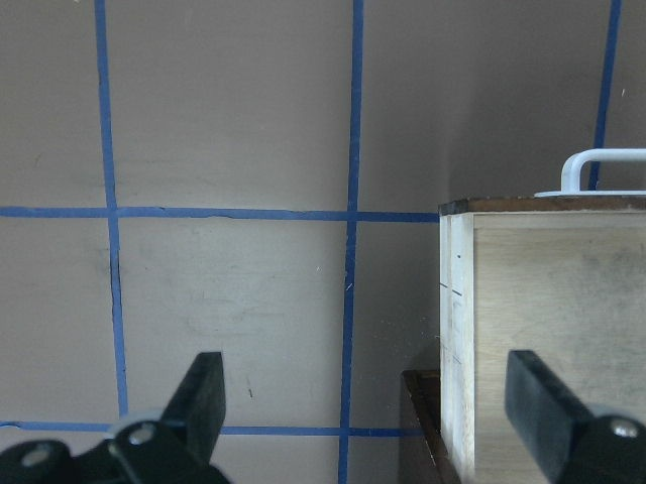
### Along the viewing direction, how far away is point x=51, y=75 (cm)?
The camera is 44.6 centimetres from point x=51, y=75.

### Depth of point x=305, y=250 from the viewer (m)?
About 0.479 metres.

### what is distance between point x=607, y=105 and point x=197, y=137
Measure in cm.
~40.0 centimetres

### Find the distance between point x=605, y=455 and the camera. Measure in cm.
Estimated at 8.6 centimetres.

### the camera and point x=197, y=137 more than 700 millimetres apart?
No.

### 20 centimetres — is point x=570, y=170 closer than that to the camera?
No.

